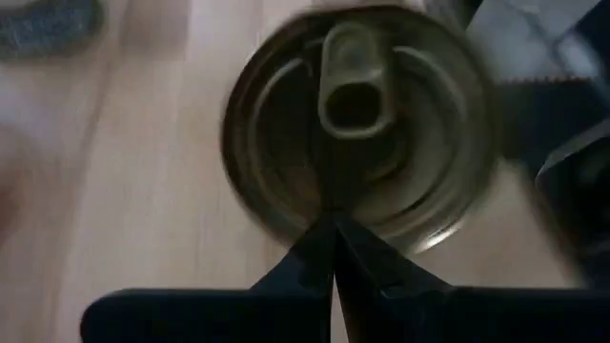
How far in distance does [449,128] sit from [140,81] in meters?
0.15

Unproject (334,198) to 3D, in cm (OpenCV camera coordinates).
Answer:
(1.1, 1.0, 12.6)

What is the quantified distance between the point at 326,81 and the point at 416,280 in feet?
0.29

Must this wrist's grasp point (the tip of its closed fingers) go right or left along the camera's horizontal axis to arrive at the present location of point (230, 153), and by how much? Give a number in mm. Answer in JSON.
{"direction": "left", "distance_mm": 42}

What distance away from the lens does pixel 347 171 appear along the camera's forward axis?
127 millimetres

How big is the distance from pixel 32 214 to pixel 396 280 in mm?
138

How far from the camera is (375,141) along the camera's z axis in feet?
0.42

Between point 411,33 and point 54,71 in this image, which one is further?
point 54,71

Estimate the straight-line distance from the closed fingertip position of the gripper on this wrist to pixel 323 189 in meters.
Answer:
0.02

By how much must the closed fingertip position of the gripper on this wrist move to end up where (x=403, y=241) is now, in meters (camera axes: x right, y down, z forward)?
(0.029, 0.008, 0.014)

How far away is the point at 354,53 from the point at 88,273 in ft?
0.44

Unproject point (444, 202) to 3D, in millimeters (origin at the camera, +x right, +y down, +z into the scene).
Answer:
(57, 12, 126)

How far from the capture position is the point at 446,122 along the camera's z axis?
0.432 feet

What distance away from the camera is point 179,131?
145mm

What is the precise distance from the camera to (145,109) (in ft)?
0.49

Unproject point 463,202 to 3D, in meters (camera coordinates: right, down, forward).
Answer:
(0.064, 0.012, 0.126)

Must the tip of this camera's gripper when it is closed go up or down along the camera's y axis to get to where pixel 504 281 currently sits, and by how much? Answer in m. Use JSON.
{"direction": "down", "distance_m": 0.026}

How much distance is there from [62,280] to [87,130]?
2.64 inches

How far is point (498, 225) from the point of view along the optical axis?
0.460 feet

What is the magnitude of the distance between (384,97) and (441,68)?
30mm

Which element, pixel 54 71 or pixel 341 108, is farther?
pixel 54 71

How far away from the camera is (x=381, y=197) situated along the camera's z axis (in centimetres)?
12.7

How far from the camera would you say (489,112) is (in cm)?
13.1

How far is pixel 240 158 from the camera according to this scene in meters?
0.13

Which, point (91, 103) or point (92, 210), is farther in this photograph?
point (91, 103)
